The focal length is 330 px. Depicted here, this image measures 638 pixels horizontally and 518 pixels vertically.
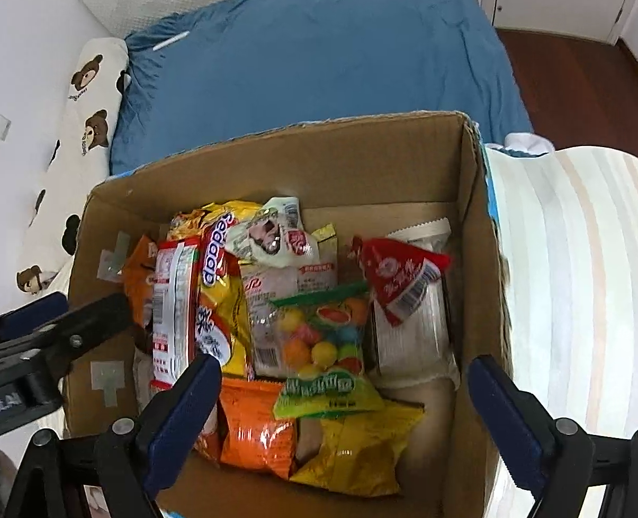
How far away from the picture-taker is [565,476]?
44 millimetres

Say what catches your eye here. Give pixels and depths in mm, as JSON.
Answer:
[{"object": "striped cream quilt", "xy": [600, 287], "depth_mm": 175}, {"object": "red triangular packet", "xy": [398, 278], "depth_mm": 175}, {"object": "yellow noodle packet", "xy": [222, 315], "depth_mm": 243}, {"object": "blue bed", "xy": [324, 50], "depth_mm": 814}, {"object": "red-and-white packet", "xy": [170, 309], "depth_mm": 253}, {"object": "orange packet", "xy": [255, 432], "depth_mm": 218}]

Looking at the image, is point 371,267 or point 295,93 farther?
point 295,93

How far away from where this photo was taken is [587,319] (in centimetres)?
17.5

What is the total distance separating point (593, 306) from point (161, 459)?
0.265m

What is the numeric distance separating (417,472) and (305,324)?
0.463 feet

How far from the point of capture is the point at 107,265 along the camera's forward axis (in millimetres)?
276

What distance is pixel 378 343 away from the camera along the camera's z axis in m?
0.202

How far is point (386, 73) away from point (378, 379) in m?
0.779

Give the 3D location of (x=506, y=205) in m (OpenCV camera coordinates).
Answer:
(0.140, -0.041, 0.215)

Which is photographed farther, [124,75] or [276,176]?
[124,75]

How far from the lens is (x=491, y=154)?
0.243 m

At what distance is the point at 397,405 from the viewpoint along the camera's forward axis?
0.205 metres

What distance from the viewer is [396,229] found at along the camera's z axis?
0.240m

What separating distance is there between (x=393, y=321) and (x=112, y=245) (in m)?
0.272

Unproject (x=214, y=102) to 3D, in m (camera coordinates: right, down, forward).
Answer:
(-0.320, -0.471, 0.875)

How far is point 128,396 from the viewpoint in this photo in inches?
11.14

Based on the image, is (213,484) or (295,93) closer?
(213,484)
